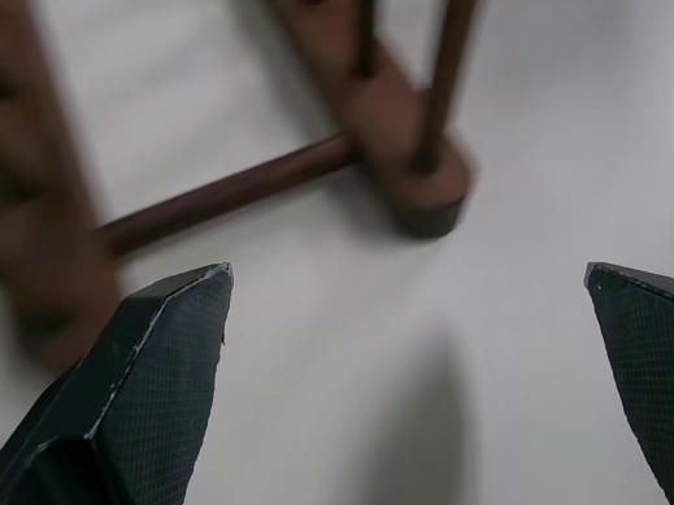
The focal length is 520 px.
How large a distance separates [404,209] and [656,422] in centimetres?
8.1

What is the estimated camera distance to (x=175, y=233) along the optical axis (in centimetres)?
14.9

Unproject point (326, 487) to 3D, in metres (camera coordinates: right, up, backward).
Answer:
(-0.002, -0.054, -0.118)

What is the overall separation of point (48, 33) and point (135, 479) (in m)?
0.19

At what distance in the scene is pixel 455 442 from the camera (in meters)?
0.12

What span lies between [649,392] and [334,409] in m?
0.07

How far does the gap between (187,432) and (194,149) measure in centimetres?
11.0

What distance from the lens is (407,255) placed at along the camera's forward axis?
148 mm

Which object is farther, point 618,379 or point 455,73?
point 455,73

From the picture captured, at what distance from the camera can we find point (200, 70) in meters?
0.19

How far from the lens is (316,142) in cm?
15.9

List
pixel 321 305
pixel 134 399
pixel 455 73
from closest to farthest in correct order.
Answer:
pixel 134 399, pixel 455 73, pixel 321 305

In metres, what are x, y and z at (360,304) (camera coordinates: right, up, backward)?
(0.007, -0.014, -0.141)

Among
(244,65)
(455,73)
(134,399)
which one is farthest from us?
(244,65)

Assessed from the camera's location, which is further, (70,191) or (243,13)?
(243,13)

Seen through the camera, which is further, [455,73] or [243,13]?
[243,13]

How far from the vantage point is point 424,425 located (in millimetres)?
125

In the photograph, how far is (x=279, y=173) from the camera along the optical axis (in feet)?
0.50

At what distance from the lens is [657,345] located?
0.251 feet

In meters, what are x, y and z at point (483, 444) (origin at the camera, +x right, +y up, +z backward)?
(0.035, -0.046, -0.122)

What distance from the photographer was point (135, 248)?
0.479 ft

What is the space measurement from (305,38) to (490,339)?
113mm

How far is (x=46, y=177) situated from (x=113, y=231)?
0.02 meters
